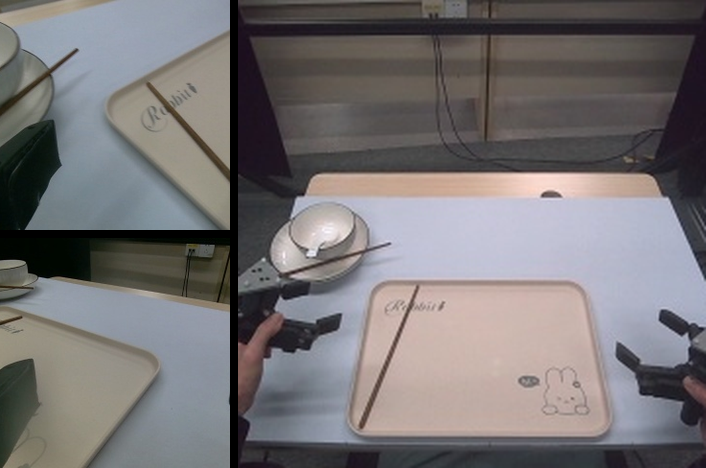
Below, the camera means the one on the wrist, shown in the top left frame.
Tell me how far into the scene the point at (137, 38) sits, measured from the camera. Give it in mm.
341 mm
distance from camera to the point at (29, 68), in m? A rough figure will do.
0.24 m
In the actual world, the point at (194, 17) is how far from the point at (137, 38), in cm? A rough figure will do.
16 cm
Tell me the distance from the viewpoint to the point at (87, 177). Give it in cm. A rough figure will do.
18 cm
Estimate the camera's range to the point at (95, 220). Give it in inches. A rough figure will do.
6 in
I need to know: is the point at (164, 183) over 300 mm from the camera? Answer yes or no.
no
